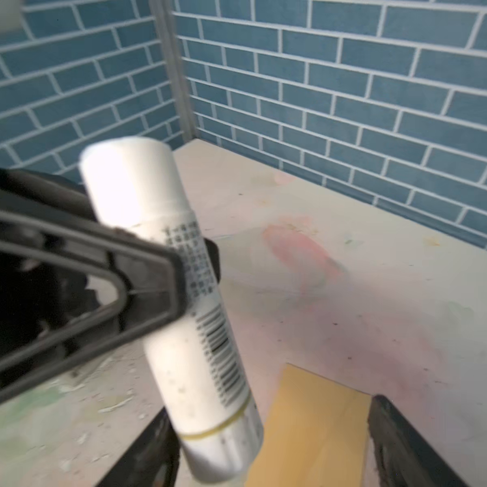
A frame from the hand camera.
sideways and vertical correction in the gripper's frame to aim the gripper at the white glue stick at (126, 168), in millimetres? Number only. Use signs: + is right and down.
[-35, -75]
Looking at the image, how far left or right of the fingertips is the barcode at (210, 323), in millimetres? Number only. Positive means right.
-16
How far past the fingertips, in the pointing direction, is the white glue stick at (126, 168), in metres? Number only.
0.01
